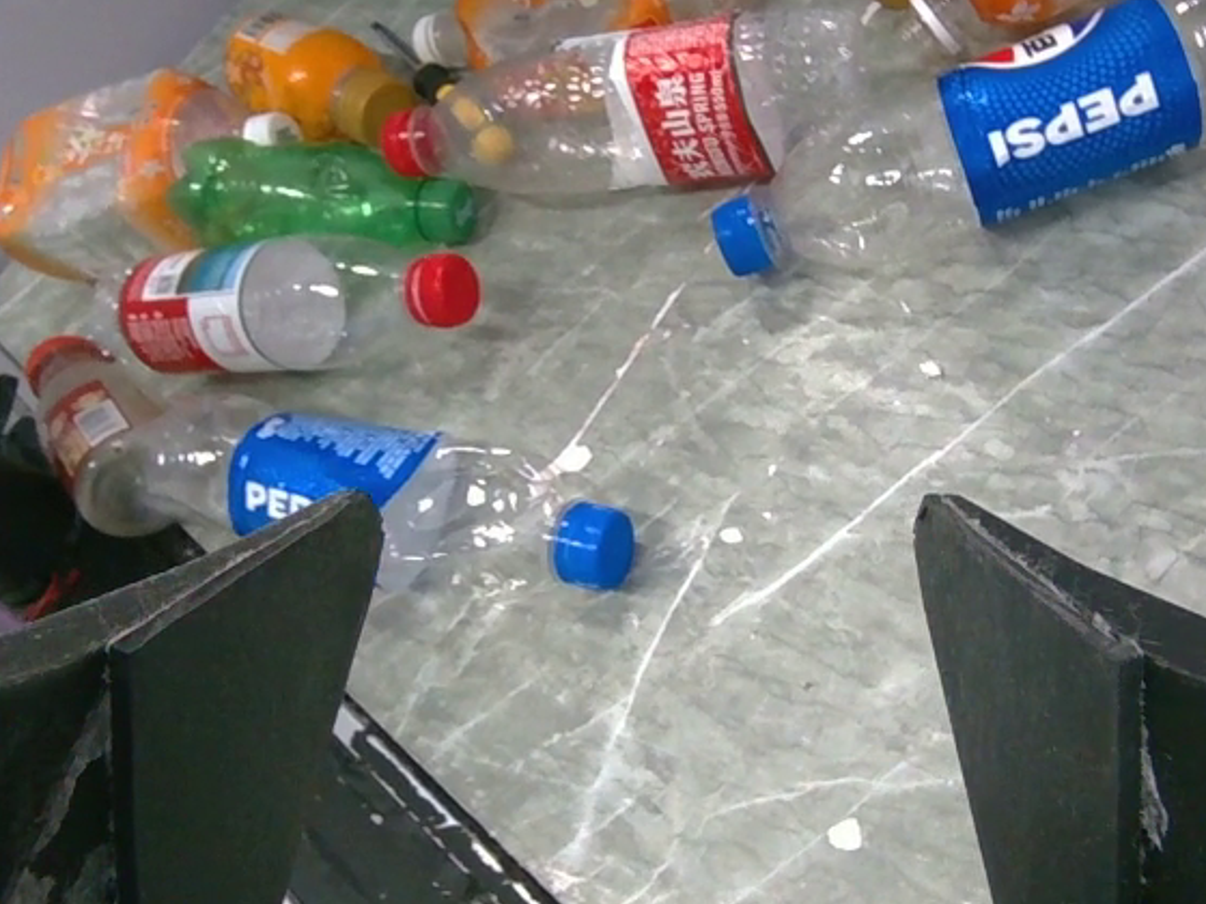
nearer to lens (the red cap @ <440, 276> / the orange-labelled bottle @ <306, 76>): red cap
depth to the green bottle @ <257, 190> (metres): 0.46
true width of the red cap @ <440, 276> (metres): 0.03
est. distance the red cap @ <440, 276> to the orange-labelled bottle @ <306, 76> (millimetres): 195
